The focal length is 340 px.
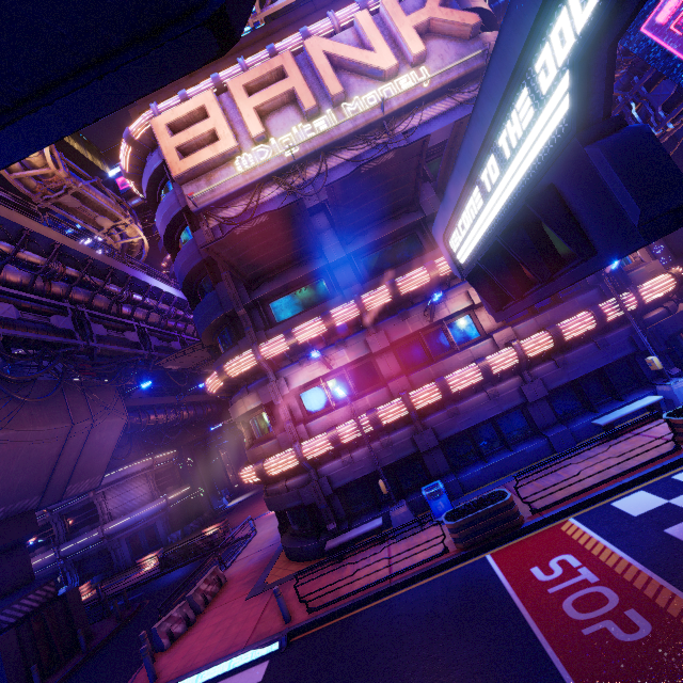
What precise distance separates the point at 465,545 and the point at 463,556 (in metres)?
0.29

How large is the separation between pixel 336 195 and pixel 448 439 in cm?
1121

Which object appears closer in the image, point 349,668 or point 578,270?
point 578,270

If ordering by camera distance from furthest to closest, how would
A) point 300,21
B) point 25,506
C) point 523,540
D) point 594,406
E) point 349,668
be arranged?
point 300,21 > point 25,506 > point 594,406 > point 523,540 > point 349,668

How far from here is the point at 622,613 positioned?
639 centimetres

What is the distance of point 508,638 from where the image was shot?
6961 mm

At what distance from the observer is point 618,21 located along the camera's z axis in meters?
1.75

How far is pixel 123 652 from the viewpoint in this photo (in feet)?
48.9

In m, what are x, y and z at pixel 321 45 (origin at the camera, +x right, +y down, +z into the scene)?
(-0.91, -13.70, 15.80)

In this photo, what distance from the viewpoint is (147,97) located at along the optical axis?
67.7ft

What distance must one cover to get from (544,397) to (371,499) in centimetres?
883

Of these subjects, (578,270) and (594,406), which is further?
(594,406)

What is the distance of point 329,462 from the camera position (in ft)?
49.4

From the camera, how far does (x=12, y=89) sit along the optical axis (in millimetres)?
1395

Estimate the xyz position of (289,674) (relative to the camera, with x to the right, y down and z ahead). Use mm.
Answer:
(-1338, 8621, 8828)

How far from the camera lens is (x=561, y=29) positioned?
189cm

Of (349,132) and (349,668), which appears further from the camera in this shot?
(349,132)

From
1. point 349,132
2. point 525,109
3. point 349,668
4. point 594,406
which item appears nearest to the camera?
point 525,109

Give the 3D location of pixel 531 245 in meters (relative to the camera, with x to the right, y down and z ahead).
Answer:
(1.62, -0.81, 2.90)

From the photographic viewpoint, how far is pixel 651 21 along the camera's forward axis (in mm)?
13477

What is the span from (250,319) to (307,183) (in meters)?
7.24

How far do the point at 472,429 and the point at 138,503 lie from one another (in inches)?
1397

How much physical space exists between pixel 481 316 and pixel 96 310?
22053 mm
